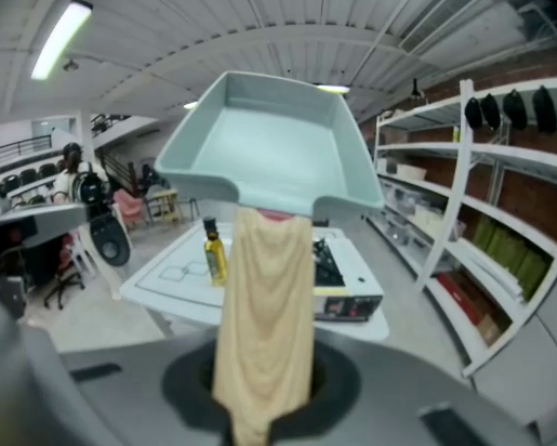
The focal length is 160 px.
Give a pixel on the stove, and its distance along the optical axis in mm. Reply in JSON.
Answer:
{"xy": [345, 281], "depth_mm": 358}

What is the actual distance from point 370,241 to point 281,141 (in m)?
2.646

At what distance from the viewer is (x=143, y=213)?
2.995m

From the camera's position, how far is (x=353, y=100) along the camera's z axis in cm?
374.3

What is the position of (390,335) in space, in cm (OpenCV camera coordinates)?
(89.6, 84.2, 96.2)

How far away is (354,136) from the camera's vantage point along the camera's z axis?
14.8 cm

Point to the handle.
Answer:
[265, 323]

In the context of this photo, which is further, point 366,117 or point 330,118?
point 366,117

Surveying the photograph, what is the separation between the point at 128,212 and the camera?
2601 millimetres

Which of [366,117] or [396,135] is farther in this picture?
[366,117]

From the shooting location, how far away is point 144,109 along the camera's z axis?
294.9 cm

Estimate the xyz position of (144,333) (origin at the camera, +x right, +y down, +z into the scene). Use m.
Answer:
(-1.079, 0.881, 0.884)

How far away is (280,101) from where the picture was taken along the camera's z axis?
17.5cm

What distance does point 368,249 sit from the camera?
7.060 feet

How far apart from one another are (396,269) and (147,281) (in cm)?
231.3

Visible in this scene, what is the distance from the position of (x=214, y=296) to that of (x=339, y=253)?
380 millimetres

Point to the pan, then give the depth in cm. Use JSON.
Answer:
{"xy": [272, 149], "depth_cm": 14.8}

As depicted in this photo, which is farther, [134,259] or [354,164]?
[134,259]

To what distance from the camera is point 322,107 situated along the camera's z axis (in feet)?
0.606

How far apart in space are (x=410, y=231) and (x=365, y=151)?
2183mm
